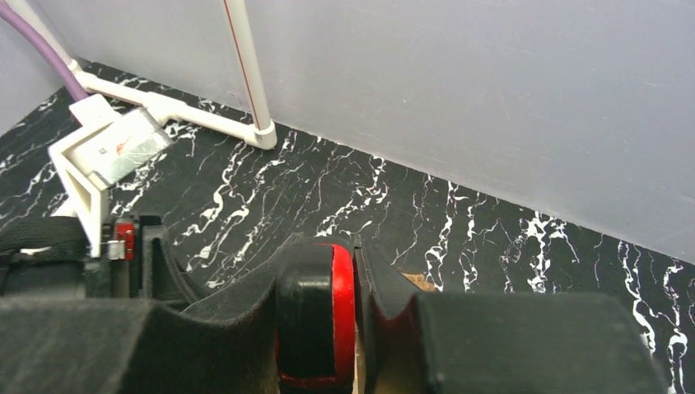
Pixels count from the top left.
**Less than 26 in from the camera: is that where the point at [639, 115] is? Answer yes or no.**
yes

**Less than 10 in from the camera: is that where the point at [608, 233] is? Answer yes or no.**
no

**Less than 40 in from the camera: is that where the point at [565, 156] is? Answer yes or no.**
yes

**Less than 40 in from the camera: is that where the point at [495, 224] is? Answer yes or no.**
yes

